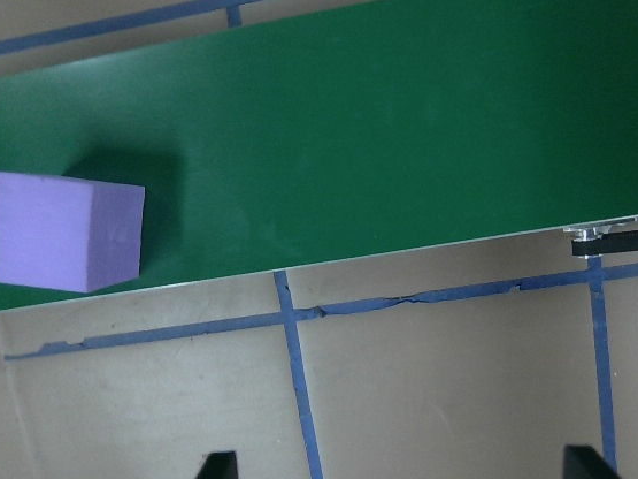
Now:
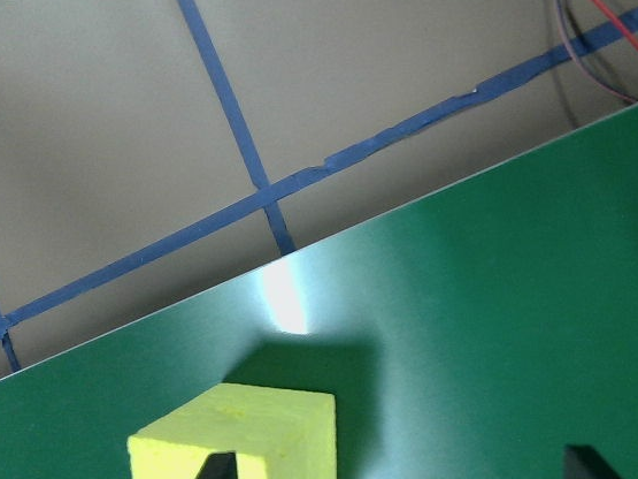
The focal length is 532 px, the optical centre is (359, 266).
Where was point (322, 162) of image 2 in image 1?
out of view
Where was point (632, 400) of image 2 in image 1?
[462, 166]
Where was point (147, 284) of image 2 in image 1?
[103, 54]
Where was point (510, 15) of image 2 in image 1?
out of view
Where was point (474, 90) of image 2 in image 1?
out of view
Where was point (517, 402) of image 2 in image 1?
[394, 159]
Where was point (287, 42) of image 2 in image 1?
out of view
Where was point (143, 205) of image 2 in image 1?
out of view
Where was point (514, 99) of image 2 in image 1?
out of view
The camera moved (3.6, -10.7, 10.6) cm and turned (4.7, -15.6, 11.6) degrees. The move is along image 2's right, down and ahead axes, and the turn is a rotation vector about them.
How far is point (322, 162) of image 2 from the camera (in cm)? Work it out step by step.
In image 1: out of view, so can't triangulate
Depth ≈ 29.9 cm
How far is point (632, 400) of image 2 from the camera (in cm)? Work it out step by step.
In image 1: (462, 166)
Lens distortion: small
With the camera's turn undone = (462, 166) rotated by (-4.7, 15.6, -11.6) degrees = (601, 168)
Parallax in y = 168 - 400 = -232 px
Pixels from centre = 168 - 266 = -98 px
Depth = (focal length * move down - pixels from centre * move ahead) / parallax = (532 * (-10.7) - (-98) * 10.6) / (-232) = (-5692.4 - (-1038.8)) / (-232) = -4653.6 / (-232) = 20.1 cm
